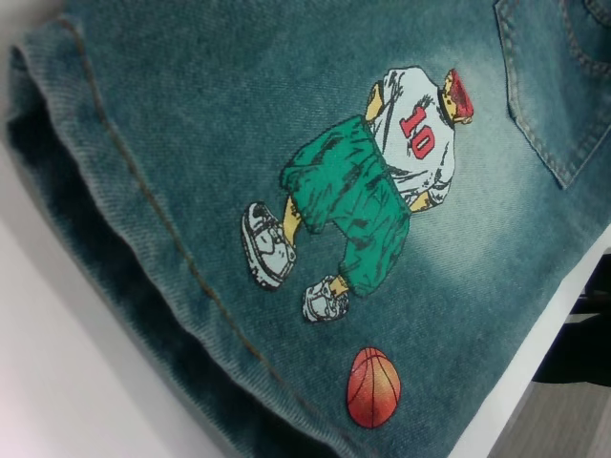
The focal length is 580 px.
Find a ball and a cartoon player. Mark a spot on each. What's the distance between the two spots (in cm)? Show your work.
Ball: at (374, 384), depth ≈ 19.2 cm
Cartoon player: at (380, 167), depth ≈ 21.0 cm
Gap in the image plane ≈ 7.4 cm
Depth gap = 21.0 - 19.2 = 1.8 cm
Distance = sqrt(gap in the image plane^2 + depth gap^2) = sqrt(7.4^2 + 1.8^2) = 7.6 cm
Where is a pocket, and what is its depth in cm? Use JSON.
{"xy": [555, 40], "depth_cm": 35.6}
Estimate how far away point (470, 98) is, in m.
0.27
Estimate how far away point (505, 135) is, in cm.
29.0
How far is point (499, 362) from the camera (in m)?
0.26
